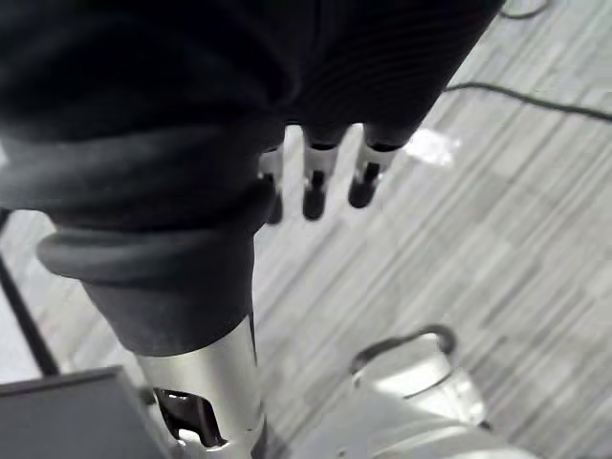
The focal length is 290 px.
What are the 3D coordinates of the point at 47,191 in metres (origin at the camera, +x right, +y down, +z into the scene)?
(-0.042, -0.008, 0.048)

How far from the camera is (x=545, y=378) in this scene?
1.533 ft

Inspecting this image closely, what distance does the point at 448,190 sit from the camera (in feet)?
1.851

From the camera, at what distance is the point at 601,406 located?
435 mm

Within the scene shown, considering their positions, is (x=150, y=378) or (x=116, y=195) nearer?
(x=116, y=195)

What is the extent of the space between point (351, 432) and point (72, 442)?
0.355m

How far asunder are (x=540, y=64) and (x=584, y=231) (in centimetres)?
32.9

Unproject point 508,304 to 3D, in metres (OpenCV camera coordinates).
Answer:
(0.362, 0.110, 0.499)

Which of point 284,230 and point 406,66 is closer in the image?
point 406,66

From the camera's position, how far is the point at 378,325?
574 millimetres

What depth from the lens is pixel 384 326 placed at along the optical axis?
56.8 centimetres

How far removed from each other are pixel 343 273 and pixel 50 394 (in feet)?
1.653

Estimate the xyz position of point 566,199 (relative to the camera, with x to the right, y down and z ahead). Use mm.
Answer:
(458, -71, 491)

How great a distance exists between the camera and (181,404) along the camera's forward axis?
84 mm

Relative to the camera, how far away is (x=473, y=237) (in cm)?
53.4

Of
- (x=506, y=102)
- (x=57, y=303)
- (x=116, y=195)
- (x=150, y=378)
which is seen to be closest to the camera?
(x=116, y=195)

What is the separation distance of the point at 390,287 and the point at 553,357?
273mm

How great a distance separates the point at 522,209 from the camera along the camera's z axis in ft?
1.682

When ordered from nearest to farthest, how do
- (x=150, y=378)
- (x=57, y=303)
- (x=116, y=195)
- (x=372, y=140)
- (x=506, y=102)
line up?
1. (x=116, y=195)
2. (x=150, y=378)
3. (x=372, y=140)
4. (x=506, y=102)
5. (x=57, y=303)

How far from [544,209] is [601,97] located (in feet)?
0.750

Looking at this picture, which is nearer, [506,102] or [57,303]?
[506,102]

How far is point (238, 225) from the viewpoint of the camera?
6.4 centimetres

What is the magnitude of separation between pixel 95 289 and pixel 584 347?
656mm
